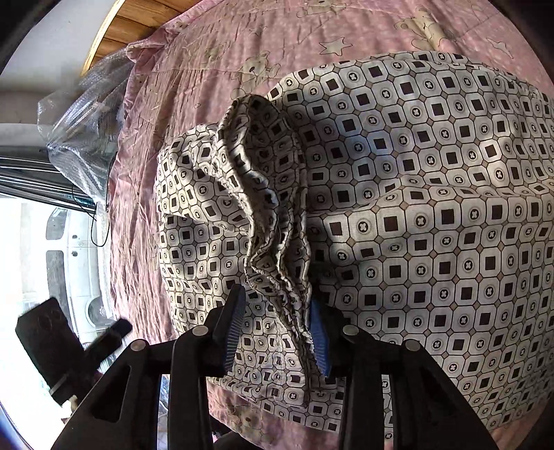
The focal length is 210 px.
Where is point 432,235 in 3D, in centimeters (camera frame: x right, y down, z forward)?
(8.3, 0.0, 8.9)

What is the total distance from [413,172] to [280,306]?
112 millimetres

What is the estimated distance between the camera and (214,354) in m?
0.071

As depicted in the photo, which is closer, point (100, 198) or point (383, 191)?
point (383, 191)

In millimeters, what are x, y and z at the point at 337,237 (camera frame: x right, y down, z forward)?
(36, 1, 118)

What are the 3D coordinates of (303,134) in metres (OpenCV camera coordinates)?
(0.020, -0.069, 0.133)

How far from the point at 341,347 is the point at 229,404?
218 millimetres

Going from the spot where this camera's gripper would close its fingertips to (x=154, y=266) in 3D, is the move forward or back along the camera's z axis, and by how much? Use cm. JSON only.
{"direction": "forward", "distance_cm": 15.6}

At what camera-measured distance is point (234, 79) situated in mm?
192

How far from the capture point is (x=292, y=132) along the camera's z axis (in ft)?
0.407

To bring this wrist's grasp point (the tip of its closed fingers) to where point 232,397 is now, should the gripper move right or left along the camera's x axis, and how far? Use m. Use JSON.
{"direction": "left", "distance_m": 0.050}

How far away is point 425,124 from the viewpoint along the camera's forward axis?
89 mm

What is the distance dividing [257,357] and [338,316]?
9.3 centimetres

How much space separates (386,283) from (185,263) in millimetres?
159

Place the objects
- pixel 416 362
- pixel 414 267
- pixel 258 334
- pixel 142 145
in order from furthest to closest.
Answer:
1. pixel 142 145
2. pixel 258 334
3. pixel 414 267
4. pixel 416 362

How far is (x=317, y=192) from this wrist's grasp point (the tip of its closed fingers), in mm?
68

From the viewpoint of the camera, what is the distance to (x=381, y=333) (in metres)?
0.108

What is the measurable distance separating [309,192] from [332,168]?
0.071 ft

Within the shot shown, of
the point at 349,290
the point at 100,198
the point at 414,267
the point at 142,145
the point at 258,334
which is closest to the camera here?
the point at 414,267

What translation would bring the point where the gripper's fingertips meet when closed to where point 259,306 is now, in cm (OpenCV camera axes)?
(-1.2, 1.5, 2.0)

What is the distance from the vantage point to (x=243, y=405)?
185 mm

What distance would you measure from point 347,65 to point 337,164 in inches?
2.82

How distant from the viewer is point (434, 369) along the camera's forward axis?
0.051 meters

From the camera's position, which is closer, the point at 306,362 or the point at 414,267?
the point at 414,267

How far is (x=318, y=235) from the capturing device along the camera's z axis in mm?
125

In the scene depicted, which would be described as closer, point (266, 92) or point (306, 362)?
point (306, 362)

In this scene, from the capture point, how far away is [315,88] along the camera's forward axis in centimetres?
11.6
